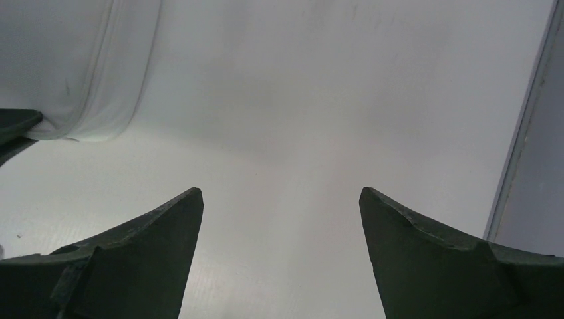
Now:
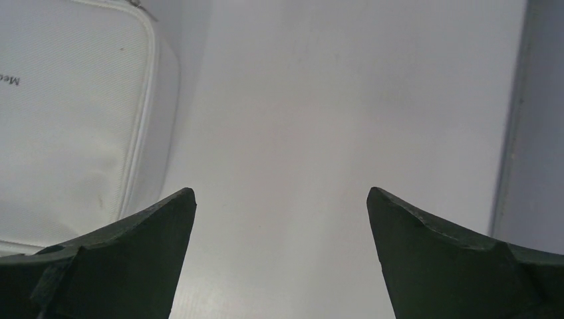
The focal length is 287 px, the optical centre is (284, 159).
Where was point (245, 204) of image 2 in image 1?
[244, 150]
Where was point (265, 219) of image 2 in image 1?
[262, 168]
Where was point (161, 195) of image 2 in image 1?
[159, 131]
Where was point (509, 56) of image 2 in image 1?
[537, 30]
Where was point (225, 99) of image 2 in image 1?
[234, 39]
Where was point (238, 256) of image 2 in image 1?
[231, 202]
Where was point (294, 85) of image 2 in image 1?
[308, 33]
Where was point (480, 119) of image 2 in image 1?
[498, 93]
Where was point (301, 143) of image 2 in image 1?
[308, 95]
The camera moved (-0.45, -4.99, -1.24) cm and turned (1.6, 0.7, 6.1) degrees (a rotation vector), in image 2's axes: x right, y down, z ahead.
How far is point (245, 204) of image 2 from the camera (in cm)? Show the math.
In image 1: (244, 150)
Lens distortion: small
Corrected for the turn = (244, 150) rotated by (-1.6, -0.7, -6.1) degrees = (240, 162)
Shift in y = 162 − 204 = -42 px
Pixels from centre = 162 − 159 = 3 px
Depth = (focal length × move down − pixels from centre × move ahead) ÷ shift = (287 × (-4.99) − 3 × (-1.24)) ÷ (-42) = (-1432.13 − (-3.72)) ÷ (-42) = -1428.41 ÷ (-42) = 34.0 cm
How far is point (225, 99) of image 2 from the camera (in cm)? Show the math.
In image 1: (234, 39)
Lens distortion: small
Corrected for the turn = (234, 39) rotated by (-1.6, -0.7, -6.1) degrees = (219, 54)
Shift in y = 54 − 99 = -45 px
Pixels from centre = 54 − 159 = -105 px
Depth = (focal length × move down − pixels from centre × move ahead) ÷ shift = (287 × (-4.99) − (-105) × (-1.24)) ÷ (-45) = (-1432.13 − 130.2) ÷ (-45) = -1562.33 ÷ (-45) = 34.7 cm
